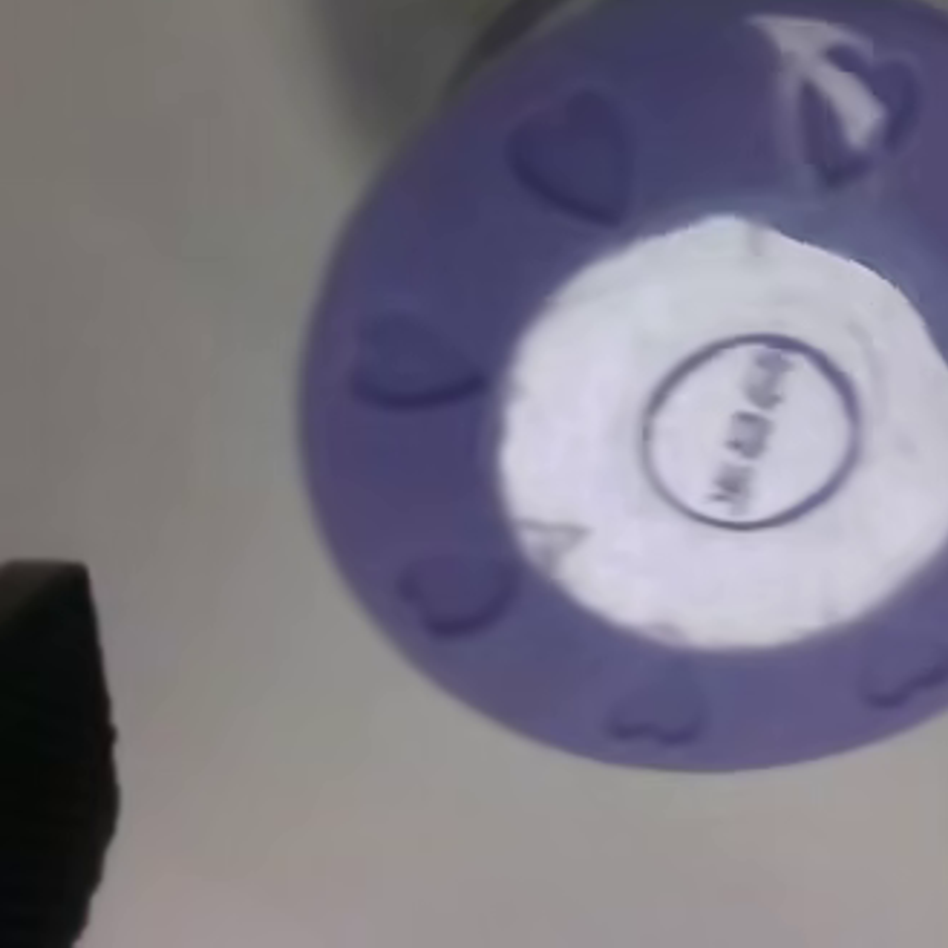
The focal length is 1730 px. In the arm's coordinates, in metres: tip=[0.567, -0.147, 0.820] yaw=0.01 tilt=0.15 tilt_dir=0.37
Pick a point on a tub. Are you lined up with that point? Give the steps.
Tub: pixel (741, 433)
Where the gripper would land: (735, 516)
Gap right in the picture: about 0.000 m
Gap up in the picture: about 0.008 m
Picture right, in the arm's axes = (cos(yaw), sin(yaw)) = (cos(0.01), sin(0.01)) = (1.000, 0.010)
Picture up, in the arm's axes = (-sin(yaw), cos(yaw)) = (-0.010, 1.000)
Move = gap right * picture right + gap up * picture up = 0.000 * (1.000, 0.010) + 0.008 * (-0.010, 1.000) = (0.000, 0.008) m
New position = tip + move = (0.567, -0.147) + (0.000, 0.008) = (0.567, -0.139) m
Distance to move = sqrt(0.000^2 + 0.008^2) = 0.008 m
Lined up (within 0.02 m)? 0.008 < 0.02, so yes
